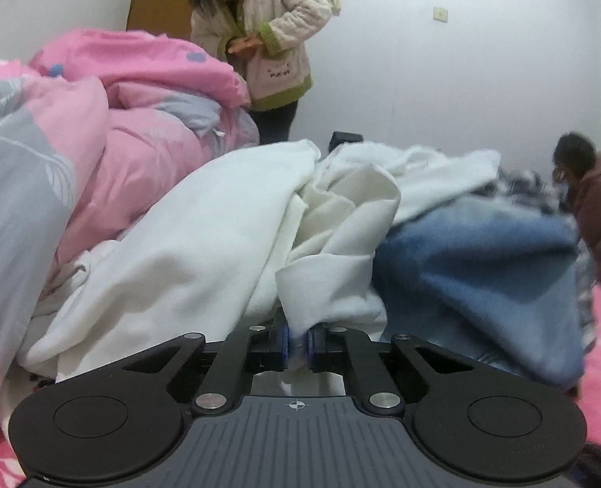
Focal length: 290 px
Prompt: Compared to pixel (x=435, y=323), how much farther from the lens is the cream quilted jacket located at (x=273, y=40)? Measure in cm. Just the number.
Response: 59.8

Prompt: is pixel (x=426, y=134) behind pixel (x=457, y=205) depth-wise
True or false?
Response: True.

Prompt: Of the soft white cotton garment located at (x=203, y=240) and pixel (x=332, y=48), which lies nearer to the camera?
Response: soft white cotton garment located at (x=203, y=240)

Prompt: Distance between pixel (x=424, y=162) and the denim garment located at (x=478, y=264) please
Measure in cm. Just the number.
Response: 11.1

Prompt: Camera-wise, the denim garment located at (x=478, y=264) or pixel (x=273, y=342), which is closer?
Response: pixel (x=273, y=342)

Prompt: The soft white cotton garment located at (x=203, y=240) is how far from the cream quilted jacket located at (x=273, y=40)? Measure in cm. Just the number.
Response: 88.3

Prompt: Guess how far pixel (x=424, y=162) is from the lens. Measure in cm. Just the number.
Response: 23.9

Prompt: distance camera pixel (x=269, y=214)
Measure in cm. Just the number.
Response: 19.4

